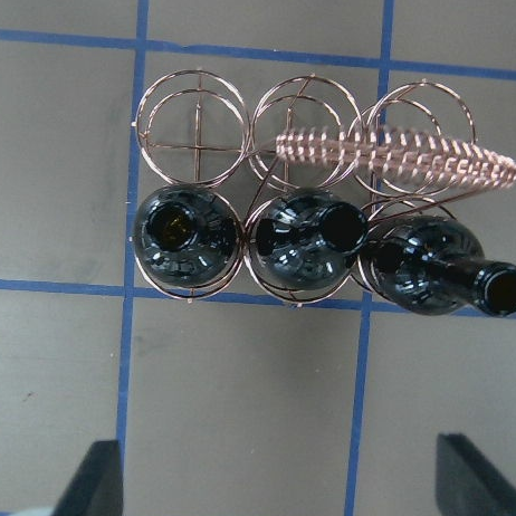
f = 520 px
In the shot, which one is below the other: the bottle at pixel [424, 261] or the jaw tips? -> the jaw tips
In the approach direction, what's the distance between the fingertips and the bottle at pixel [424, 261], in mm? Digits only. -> 185
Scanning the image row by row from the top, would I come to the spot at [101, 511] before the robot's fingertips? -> no
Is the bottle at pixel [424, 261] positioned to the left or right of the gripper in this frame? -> right
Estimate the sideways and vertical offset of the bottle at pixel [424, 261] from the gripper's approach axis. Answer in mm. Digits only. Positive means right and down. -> 111, -38
